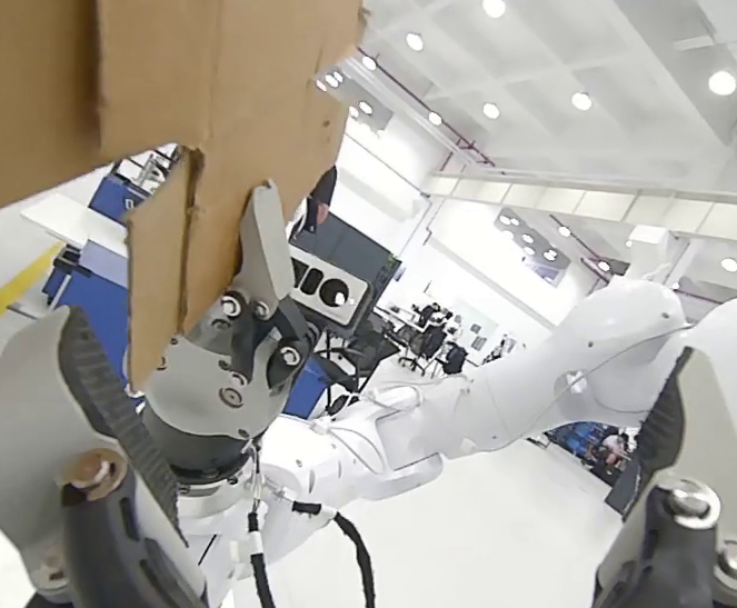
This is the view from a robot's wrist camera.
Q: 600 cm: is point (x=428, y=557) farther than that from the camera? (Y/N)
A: N
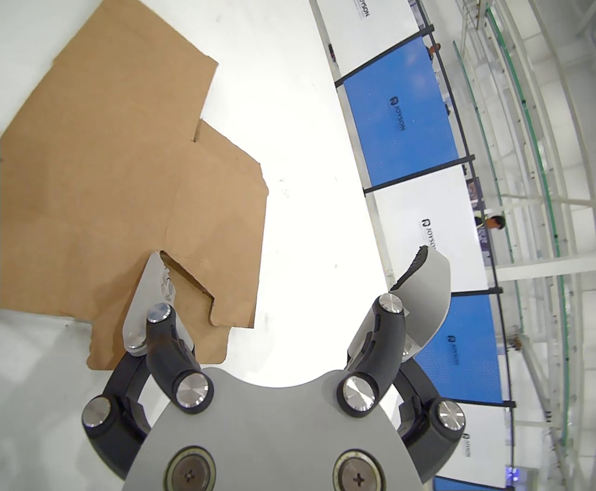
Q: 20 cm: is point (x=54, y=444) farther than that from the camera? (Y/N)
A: N
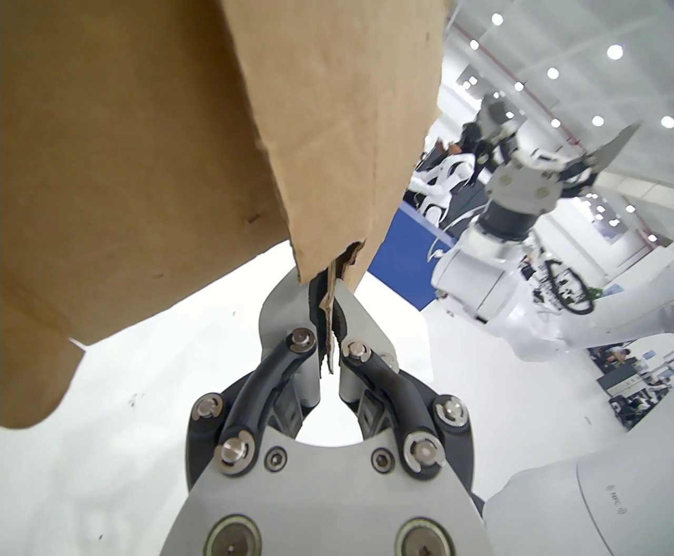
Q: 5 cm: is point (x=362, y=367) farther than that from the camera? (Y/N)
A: Y
